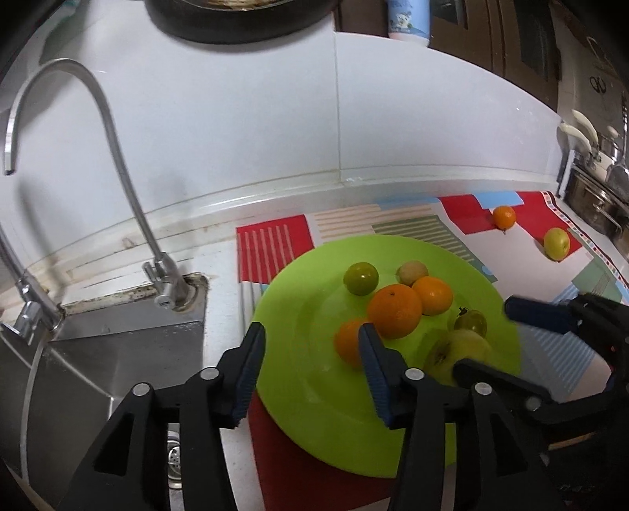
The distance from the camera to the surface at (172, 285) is 21.6 centimeters.
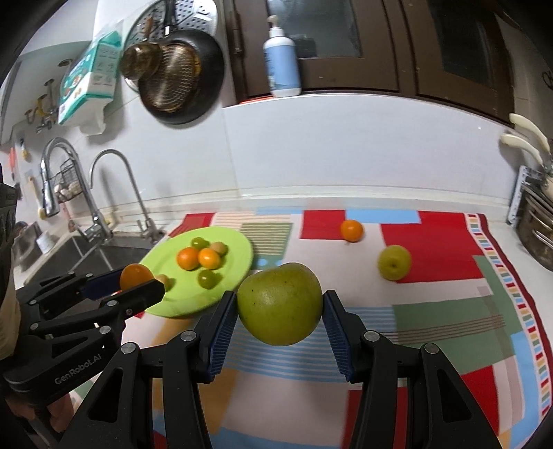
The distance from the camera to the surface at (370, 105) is 31.4 centimeters.
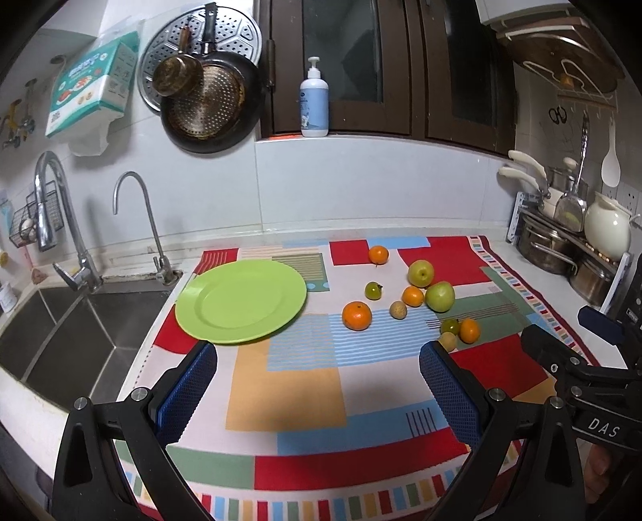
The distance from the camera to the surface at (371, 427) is 21.5 centimeters.
